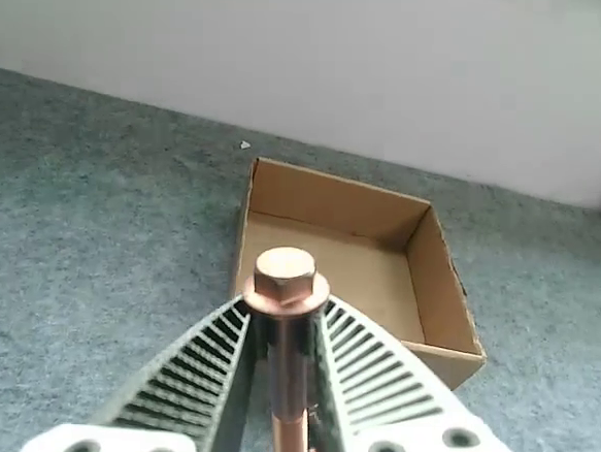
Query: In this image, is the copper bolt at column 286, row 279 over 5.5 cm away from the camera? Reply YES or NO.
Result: YES.
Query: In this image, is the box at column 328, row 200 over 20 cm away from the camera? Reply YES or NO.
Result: YES.
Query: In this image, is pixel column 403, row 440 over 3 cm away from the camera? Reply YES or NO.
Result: YES.
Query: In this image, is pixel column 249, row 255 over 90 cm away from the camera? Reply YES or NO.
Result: NO.
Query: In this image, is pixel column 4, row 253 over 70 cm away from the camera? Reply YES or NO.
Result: NO.
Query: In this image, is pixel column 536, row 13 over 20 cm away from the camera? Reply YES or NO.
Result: YES.
